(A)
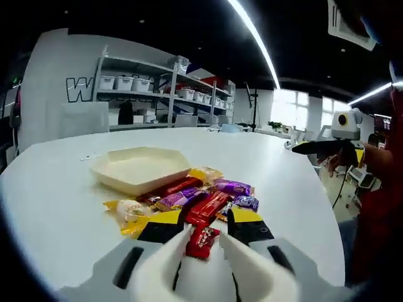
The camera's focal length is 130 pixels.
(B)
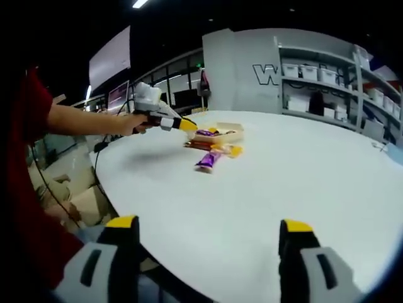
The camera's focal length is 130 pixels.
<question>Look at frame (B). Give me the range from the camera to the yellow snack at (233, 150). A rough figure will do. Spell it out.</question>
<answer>thirty-three centimetres</answer>
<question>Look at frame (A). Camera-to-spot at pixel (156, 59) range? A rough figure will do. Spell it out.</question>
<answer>two hundred thirty-eight centimetres</answer>
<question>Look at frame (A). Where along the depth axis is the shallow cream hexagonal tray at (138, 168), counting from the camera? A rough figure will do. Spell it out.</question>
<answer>twenty-seven centimetres</answer>
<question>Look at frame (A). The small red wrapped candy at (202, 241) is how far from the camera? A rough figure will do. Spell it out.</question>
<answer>eleven centimetres</answer>
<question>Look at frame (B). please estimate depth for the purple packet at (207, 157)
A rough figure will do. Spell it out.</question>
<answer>twenty-nine centimetres</answer>
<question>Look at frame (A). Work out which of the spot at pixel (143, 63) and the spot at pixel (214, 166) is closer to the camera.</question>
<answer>the spot at pixel (214, 166)</answer>
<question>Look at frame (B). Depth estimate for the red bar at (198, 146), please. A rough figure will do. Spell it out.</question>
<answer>thirty-nine centimetres</answer>
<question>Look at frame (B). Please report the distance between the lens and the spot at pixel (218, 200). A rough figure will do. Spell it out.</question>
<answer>twenty centimetres</answer>
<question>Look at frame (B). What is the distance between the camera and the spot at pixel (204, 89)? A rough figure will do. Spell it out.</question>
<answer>two hundred fifty-one centimetres</answer>
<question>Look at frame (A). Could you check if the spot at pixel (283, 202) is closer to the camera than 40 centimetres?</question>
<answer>yes</answer>
